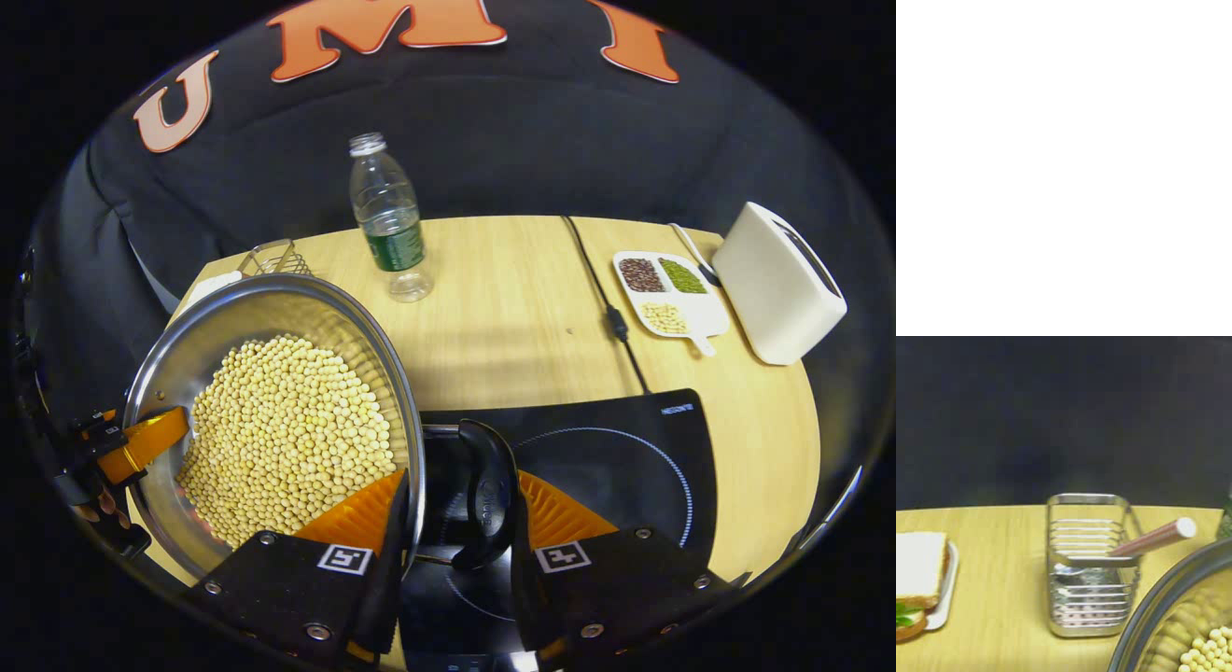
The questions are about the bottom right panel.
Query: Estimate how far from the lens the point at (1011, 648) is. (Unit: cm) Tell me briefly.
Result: Looks like 24.8 cm.
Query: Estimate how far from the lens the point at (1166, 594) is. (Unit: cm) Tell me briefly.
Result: Looks like 15.7 cm.
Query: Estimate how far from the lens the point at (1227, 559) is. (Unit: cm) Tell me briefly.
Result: Looks like 17.6 cm.
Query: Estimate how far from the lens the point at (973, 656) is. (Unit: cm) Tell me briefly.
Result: Looks like 24.0 cm.
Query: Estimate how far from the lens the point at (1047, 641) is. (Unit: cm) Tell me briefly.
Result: Looks like 25.6 cm.
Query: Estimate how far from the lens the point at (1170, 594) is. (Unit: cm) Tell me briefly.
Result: Looks like 15.8 cm.
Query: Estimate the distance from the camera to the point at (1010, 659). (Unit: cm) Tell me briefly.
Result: Roughly 23.9 cm.
